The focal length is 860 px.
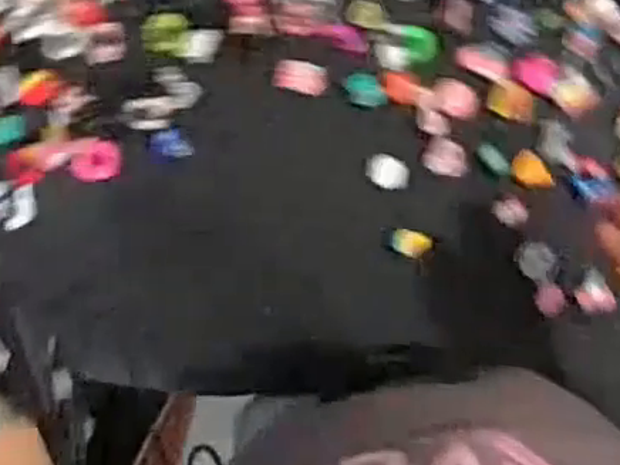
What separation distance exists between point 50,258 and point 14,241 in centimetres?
2.9

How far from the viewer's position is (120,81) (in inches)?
25.85

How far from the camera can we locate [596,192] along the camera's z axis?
0.652 meters

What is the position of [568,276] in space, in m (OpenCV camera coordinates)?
(0.203, 0.034, 0.665)

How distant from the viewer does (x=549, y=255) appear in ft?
2.172

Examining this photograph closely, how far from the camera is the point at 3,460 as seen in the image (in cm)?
48.6

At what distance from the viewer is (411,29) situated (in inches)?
25.20

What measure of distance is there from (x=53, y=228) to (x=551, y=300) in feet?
1.261

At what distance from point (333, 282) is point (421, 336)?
0.261 feet

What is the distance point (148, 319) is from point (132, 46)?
20.8 centimetres

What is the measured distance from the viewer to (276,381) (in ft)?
2.208

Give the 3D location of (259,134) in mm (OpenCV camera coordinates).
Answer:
(-37, -76, 663)

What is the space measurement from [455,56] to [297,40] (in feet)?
0.393

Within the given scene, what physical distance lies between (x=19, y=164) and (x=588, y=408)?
1.458 ft

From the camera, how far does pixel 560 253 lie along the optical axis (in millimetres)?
662

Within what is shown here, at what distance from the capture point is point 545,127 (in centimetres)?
65.5

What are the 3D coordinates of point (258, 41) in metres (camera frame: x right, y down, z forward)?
(-0.038, -0.145, 0.648)

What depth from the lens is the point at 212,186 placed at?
0.673 metres
